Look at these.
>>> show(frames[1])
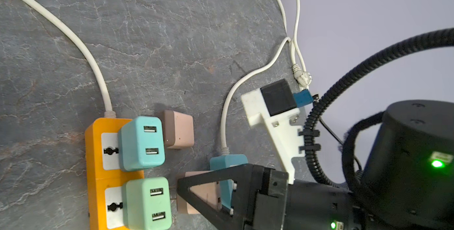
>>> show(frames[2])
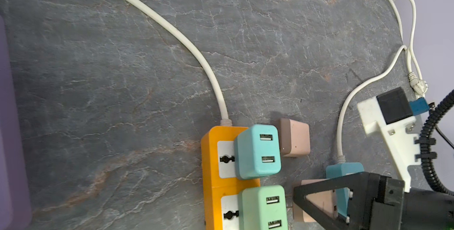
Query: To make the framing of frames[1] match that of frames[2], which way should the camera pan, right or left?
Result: Left
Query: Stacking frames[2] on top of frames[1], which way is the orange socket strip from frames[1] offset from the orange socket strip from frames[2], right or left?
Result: Left
